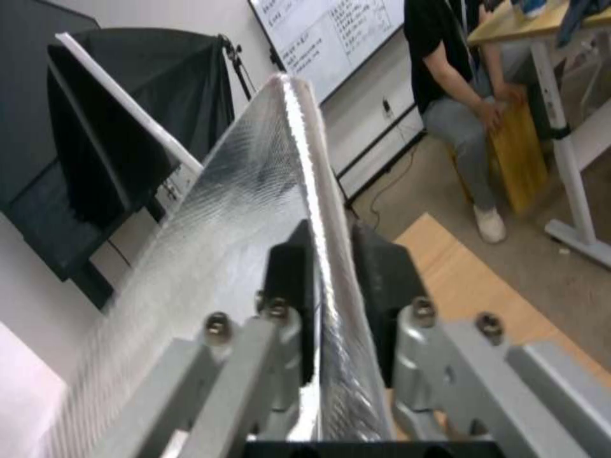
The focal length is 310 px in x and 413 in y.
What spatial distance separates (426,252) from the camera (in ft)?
2.134

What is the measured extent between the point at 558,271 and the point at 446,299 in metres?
1.068

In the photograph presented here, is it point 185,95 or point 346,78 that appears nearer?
point 185,95

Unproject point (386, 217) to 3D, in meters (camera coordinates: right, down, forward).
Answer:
(0.619, -0.069, 2.375)

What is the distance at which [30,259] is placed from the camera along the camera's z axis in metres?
0.784

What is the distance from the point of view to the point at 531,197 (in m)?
1.580

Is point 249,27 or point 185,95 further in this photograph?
point 249,27

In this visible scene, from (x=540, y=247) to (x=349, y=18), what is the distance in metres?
1.658

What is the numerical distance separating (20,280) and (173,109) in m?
0.600

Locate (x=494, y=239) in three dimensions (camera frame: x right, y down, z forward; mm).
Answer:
(949, 39, 1542)

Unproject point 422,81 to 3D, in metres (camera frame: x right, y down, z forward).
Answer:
(0.601, -0.576, 1.590)

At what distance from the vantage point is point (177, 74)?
1.136 m

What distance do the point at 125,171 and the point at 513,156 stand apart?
66.30 inches

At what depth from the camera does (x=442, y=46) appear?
139.1 cm

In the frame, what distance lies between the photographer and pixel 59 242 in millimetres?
674

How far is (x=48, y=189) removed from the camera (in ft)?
2.342

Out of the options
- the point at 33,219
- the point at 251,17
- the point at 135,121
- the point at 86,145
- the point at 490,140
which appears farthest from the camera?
the point at 251,17

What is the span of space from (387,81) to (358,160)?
0.566 meters

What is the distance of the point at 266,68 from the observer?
2375 millimetres

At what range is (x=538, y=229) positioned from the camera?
1439 mm

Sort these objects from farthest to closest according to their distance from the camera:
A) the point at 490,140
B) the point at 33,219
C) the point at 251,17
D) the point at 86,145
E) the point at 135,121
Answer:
the point at 251,17
the point at 490,140
the point at 135,121
the point at 86,145
the point at 33,219

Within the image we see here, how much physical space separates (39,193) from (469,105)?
5.258 feet

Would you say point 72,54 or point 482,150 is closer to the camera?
point 72,54
